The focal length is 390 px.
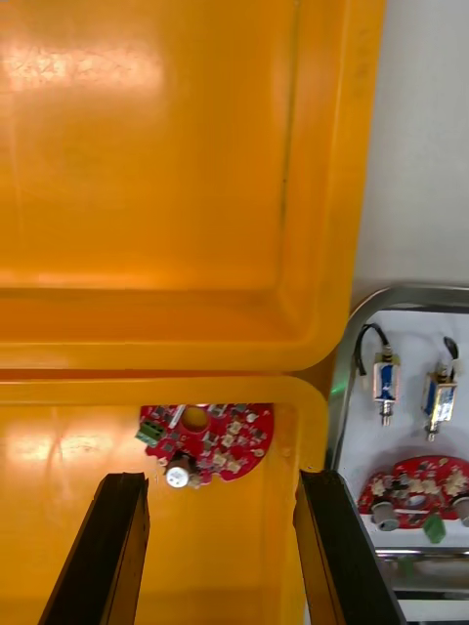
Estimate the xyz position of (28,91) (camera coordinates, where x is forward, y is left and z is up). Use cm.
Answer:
(19.9, 10.3, 11.1)

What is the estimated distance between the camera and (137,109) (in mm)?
204

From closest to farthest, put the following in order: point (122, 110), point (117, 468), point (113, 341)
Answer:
point (113, 341)
point (122, 110)
point (117, 468)

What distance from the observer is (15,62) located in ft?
0.638

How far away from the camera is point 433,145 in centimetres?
21.8

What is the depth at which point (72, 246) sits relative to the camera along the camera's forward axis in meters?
0.226

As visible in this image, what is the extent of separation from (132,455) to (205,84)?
24.4cm

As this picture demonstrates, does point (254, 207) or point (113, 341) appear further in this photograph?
point (254, 207)

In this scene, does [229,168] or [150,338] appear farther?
[229,168]

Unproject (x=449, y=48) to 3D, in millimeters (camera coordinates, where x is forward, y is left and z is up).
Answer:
(202, -120, 136)

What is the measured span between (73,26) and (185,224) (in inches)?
4.41

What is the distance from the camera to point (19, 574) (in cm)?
30.8

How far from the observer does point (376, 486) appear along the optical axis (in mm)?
278

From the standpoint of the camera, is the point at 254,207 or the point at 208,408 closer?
the point at 254,207

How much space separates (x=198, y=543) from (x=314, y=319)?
0.236 m

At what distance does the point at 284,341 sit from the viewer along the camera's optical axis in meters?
0.184

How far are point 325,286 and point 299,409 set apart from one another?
65 mm

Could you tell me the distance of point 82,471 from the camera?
27.9 centimetres

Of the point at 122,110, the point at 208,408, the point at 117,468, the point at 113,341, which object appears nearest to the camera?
the point at 113,341

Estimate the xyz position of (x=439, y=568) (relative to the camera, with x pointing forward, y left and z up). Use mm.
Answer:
(309, -174, -216)

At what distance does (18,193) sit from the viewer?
21.5 centimetres

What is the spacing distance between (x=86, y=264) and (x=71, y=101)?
0.290ft

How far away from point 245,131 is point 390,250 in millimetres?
113
